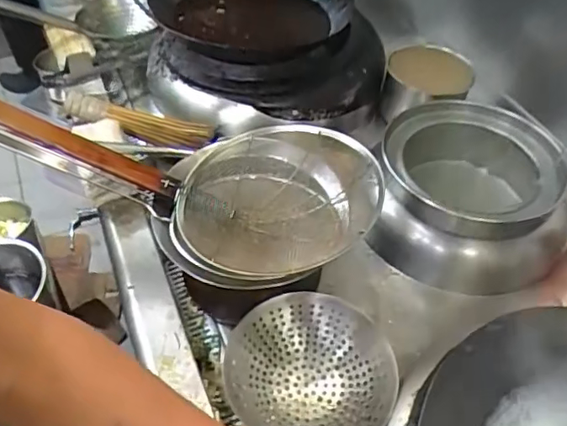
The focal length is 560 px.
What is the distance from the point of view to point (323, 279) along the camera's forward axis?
0.958 meters

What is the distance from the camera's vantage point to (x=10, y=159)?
6.675 feet

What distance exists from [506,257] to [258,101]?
53.0 centimetres

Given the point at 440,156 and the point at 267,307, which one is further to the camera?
the point at 440,156

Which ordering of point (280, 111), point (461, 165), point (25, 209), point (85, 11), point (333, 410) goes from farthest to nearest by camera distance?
point (85, 11) > point (280, 111) > point (461, 165) > point (25, 209) > point (333, 410)

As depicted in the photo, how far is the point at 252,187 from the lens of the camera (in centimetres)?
86.1

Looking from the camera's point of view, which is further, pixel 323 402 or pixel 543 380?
pixel 323 402

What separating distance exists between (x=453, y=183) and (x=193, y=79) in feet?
1.813

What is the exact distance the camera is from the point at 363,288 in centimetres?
95.0

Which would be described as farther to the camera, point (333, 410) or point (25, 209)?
point (25, 209)

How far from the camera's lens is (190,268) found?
746mm

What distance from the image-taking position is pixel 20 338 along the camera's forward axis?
14.22 inches

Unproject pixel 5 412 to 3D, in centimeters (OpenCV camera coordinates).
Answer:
(-18.4, 13.2, 36.6)

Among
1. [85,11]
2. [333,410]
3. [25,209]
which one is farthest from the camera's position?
[85,11]

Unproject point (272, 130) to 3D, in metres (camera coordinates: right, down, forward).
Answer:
(-0.017, -0.131, 0.882)

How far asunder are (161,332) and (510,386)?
481mm

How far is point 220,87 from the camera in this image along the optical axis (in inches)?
43.25

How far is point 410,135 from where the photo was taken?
38.90 inches

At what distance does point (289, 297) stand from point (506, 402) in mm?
312

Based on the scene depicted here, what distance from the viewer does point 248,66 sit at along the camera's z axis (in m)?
1.088

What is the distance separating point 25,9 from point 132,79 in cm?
28.4

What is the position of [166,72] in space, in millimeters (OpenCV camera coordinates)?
(-251, -302, 1196)

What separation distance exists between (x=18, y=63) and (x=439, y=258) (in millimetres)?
1919
